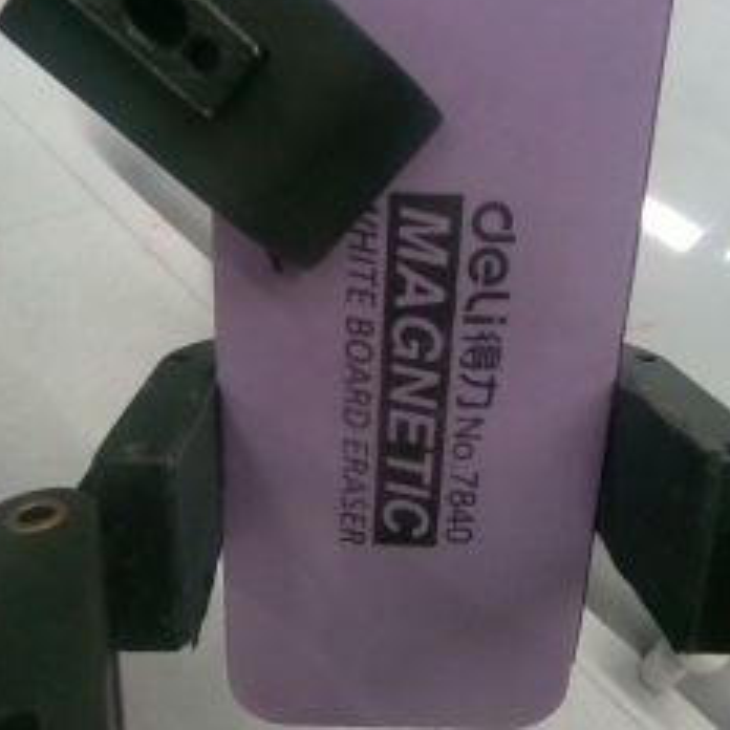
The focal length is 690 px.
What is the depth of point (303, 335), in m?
0.08
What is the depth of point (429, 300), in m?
0.08
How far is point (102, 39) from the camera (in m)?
0.06
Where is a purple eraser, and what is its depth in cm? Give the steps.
Pixel: (416, 357)
Edge pixels: (219, 312), (614, 369)
Apparent size = √((614 - 219)² + (369 - 312)²) = 399 px
Actual size ≈ 4.6 cm
Distance = focal length × actual size / apparent size = 690 × 4.6 / 399 = 8.0 cm
